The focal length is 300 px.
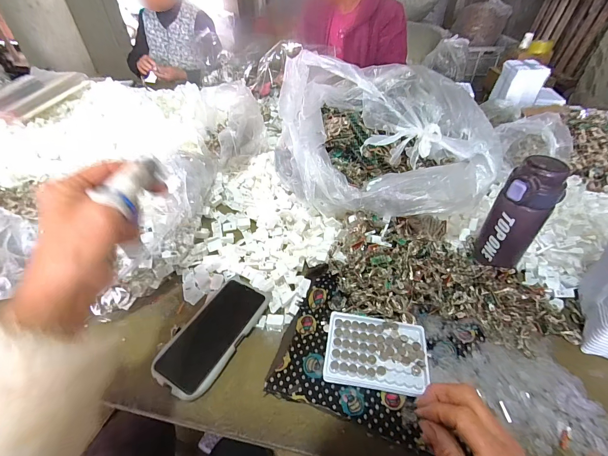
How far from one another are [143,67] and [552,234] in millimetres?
1605

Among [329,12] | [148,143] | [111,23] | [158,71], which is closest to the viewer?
[148,143]

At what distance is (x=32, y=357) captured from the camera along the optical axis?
7.44 inches

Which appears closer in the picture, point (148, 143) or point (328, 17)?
point (148, 143)

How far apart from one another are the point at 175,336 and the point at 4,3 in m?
2.379

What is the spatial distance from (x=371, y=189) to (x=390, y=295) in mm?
165

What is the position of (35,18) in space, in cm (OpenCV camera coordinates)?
(-150.9, -117.7, 168.7)

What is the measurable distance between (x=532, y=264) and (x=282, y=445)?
1.567 ft

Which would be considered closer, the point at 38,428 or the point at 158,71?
the point at 38,428

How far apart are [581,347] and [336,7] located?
135.8 cm

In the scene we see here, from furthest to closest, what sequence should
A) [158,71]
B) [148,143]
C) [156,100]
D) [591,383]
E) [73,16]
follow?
[73,16] > [158,71] > [156,100] > [148,143] > [591,383]

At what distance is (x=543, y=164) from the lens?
1.328 feet

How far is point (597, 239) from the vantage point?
19.71 inches

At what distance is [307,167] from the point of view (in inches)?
19.20

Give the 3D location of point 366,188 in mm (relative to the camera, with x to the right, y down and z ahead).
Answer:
(101, -64, 480)

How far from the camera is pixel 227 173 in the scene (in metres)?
0.708

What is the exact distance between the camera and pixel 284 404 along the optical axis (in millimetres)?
366

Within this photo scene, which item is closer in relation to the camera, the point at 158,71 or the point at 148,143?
the point at 148,143

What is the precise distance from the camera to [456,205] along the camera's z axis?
457 mm

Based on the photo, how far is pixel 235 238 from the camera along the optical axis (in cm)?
58.6

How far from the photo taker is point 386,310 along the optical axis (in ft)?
1.455

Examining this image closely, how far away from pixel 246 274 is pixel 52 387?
0.318 metres

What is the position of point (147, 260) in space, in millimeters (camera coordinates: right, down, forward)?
(-233, 48, 447)
